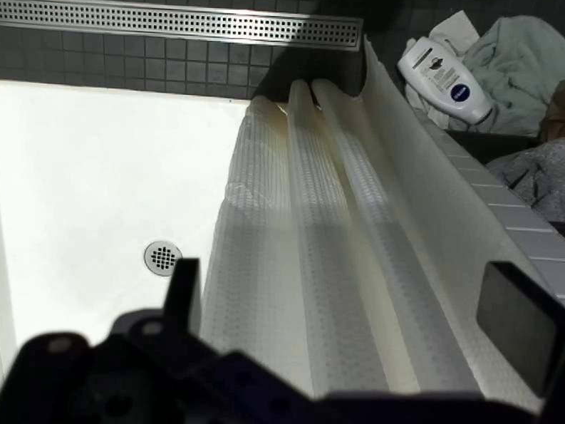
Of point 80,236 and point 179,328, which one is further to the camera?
point 80,236

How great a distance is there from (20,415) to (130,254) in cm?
149.4

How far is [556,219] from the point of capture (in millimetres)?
851

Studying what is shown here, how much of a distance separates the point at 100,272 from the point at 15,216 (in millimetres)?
290

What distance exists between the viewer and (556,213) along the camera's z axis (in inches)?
33.55

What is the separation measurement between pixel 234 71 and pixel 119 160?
1.287 ft

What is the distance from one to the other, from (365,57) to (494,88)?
0.301 metres

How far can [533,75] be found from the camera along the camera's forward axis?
1.234 metres

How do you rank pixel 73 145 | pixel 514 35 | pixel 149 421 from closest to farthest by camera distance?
pixel 149 421 < pixel 514 35 < pixel 73 145

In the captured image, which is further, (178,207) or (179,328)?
(178,207)

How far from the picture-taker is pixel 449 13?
1211mm

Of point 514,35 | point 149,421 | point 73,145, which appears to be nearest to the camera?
point 149,421

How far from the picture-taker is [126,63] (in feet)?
4.191

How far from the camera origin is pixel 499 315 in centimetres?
15.5

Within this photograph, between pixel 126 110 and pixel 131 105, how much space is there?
2.1 cm

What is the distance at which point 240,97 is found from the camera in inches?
51.22

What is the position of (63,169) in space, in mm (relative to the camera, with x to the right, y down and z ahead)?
(-598, -117, 1388)

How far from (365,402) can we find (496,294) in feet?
0.257

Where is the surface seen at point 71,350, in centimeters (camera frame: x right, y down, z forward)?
(-4.2, 2.8, 10.2)

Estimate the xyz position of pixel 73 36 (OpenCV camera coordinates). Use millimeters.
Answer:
(-510, -427, 1249)

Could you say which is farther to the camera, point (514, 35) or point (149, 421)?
point (514, 35)

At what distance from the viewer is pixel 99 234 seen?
1.487 m

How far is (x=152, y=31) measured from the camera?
124.7 cm
